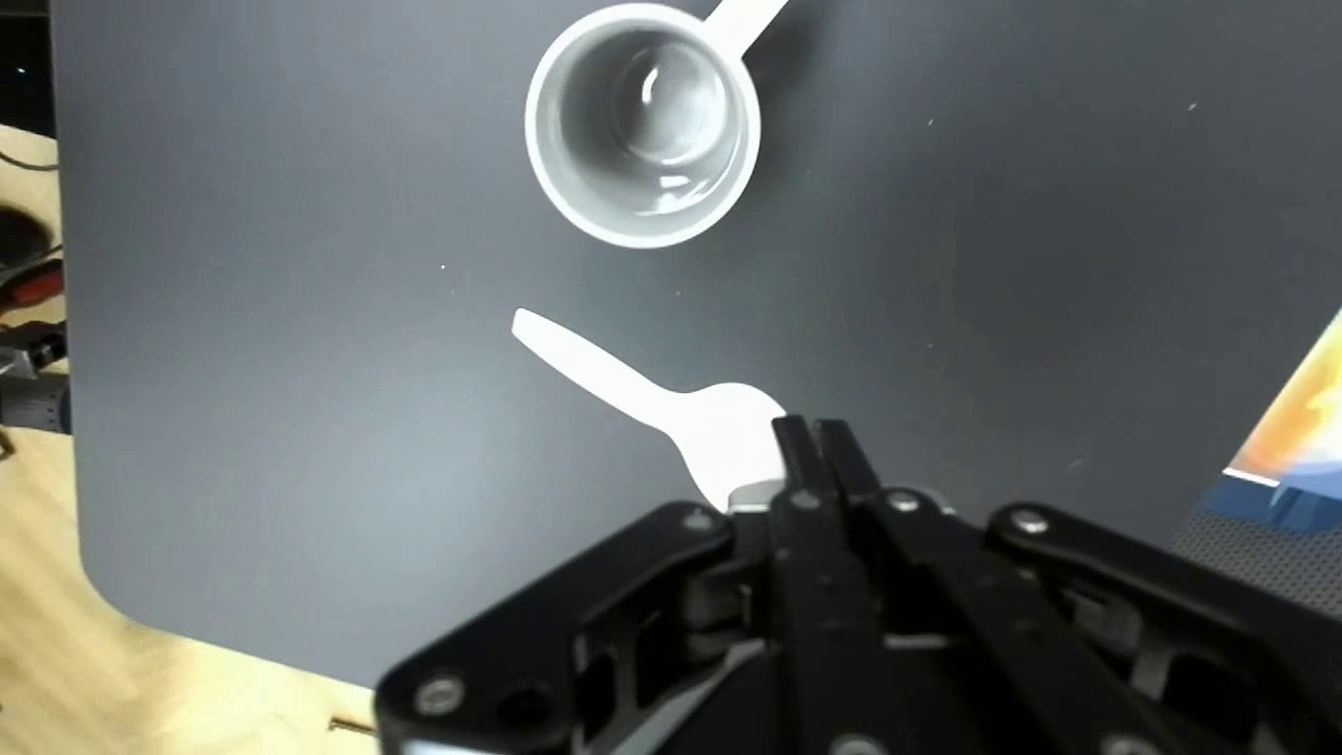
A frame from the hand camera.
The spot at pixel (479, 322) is 0.0 in above the table.
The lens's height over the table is 16.5 in.
